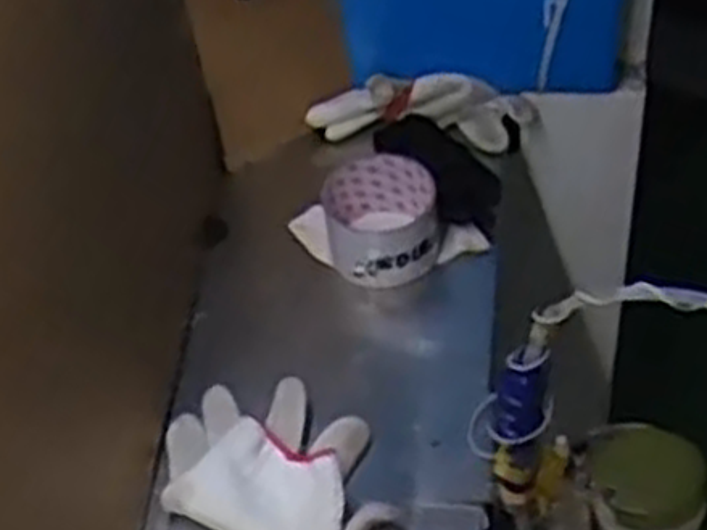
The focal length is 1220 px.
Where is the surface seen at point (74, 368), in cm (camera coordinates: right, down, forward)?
(-17.5, 6.5, 76.6)

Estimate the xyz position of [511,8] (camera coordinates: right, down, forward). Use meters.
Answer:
(0.115, -0.187, 0.908)

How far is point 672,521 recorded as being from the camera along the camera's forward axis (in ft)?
2.49

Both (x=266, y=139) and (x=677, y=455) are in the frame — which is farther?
(x=266, y=139)

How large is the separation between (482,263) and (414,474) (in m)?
0.19

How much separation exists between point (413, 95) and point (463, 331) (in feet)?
0.68

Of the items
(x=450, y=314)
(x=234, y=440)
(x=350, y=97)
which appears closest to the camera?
(x=234, y=440)

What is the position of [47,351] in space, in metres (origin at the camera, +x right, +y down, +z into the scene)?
(-0.190, 0.054, 0.755)

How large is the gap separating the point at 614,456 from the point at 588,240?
0.29 meters

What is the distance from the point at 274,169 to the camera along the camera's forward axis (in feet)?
3.17

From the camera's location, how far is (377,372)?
82.3 cm

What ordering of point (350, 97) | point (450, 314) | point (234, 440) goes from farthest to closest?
point (350, 97) → point (450, 314) → point (234, 440)

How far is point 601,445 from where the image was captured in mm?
819

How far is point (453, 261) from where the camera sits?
2.908ft

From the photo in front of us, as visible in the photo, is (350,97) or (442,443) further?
(350,97)

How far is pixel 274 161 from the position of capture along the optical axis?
3.185ft

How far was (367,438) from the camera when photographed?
78.3 centimetres

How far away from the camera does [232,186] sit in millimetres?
949

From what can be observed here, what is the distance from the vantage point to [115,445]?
0.80 meters

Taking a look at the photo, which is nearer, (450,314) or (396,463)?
(396,463)

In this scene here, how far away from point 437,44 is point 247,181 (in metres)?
0.18

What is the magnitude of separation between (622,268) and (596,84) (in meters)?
0.17

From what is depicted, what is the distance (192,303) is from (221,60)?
18.1cm
